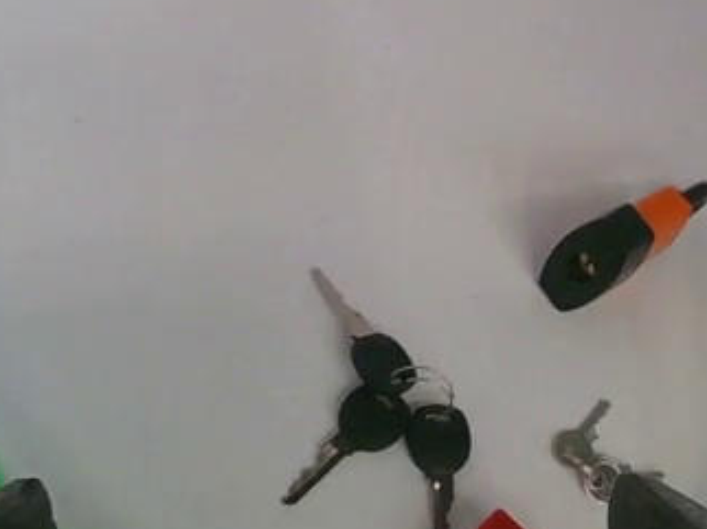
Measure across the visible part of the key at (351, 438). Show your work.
Real size ~ 5.1 cm
Endpoints: (287, 503), (396, 395)
Size in pixels = sqrt((396 - 287)**2 + (503 - 395)**2) = 153 px
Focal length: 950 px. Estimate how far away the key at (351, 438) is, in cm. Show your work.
Distance from the camera = focal length * real size / size in pixels = 950 * 5.1 / 153 = 31.7 cm
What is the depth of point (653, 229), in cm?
32.1
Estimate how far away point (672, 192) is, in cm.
33.3
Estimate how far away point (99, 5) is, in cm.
35.4
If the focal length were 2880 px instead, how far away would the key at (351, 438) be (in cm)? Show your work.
Distance from the camera = focal length * real size / size in pixels = 2880 * 5.1 / 153 = 96.0 cm
